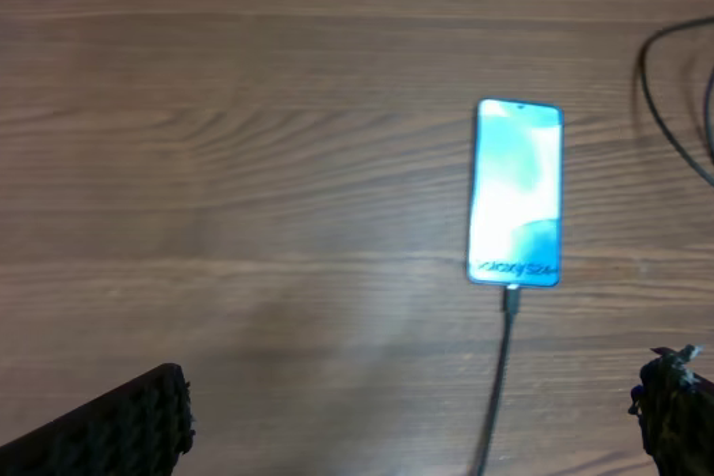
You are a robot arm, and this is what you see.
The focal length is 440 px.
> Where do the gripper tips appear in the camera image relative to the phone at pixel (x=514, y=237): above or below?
below
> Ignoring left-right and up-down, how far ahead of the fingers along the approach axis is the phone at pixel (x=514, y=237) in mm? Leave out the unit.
251
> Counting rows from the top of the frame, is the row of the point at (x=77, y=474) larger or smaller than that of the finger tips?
larger
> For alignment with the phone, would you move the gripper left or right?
right
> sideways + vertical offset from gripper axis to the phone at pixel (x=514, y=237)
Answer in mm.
92 right and 90 down
